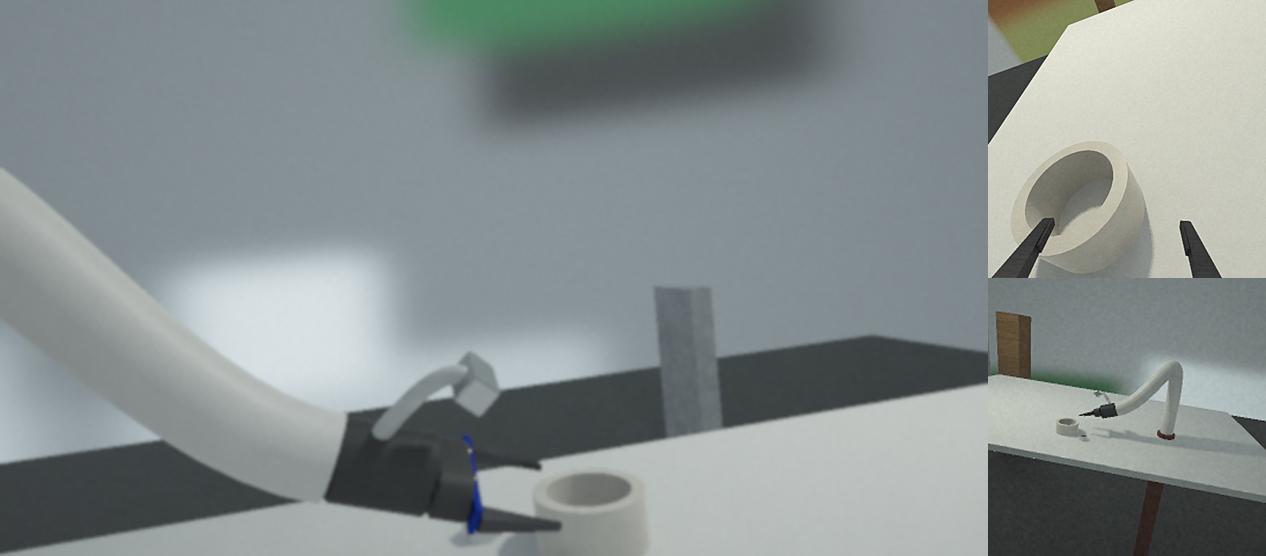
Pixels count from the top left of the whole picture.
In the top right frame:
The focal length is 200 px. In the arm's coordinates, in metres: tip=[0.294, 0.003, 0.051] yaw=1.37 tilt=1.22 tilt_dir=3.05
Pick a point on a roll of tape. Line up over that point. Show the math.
Roll of tape: at (1057, 191)
Going straight down, the gripper lands at: (1150, 259)
Offset right in the image ≈ -0.087 m
Offset up in the image ≈ 0.060 m
Image right, in the arm's axes = (cos(yaw), sin(yaw)) = (cos(1.37), sin(1.37)) = (0.199, 0.980)
Image up, in the arm's axes = (-sin(yaw), cos(yaw)) = (-0.980, 0.199)
Move = offset right · image right + offset up · image up = -0.087 · (0.199, 0.980) + 0.060 · (-0.980, 0.199) = (-0.076, -0.073) m
New position = tip + move = (0.294, 0.003) + (-0.076, -0.073) = (0.218, -0.070) m
Length of the move = √((-0.076)² + (-0.073)²) = 0.105 m
Lined up before the move (within 0.02 m)? 0.105 ≥ 0.02, so no
